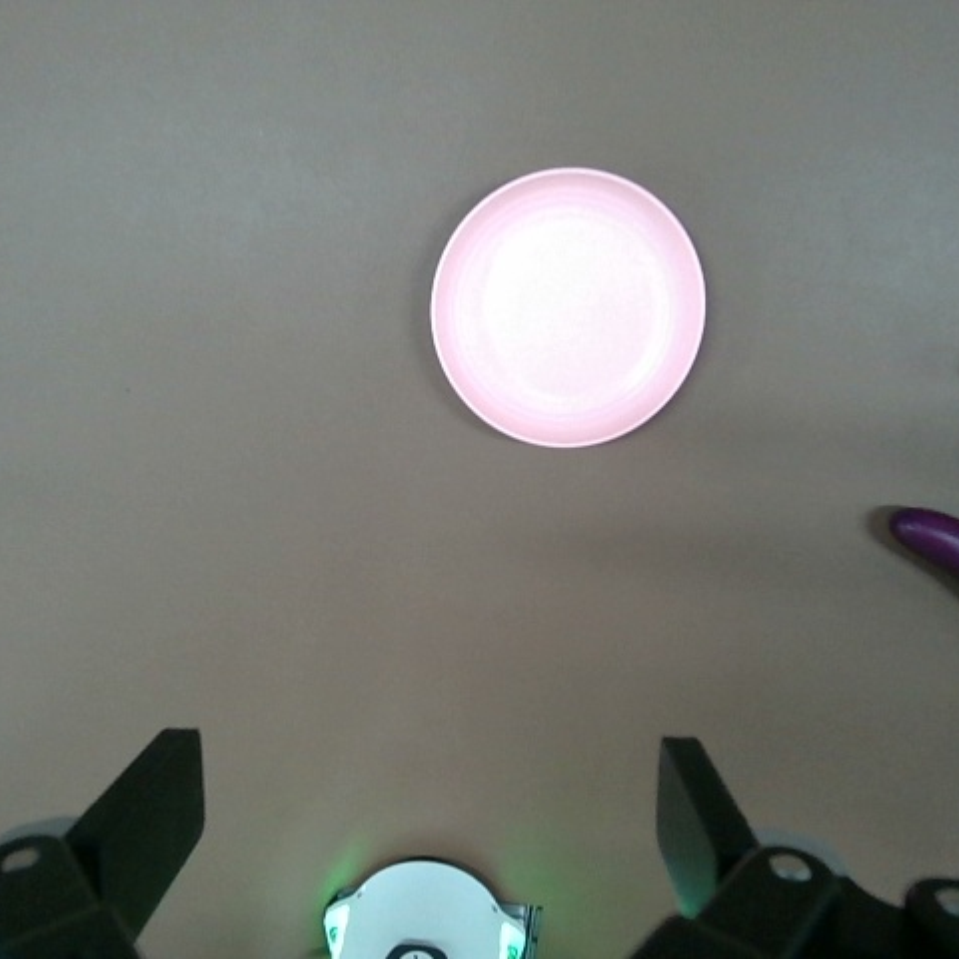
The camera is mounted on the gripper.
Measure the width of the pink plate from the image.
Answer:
197 mm
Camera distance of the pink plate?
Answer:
575 mm
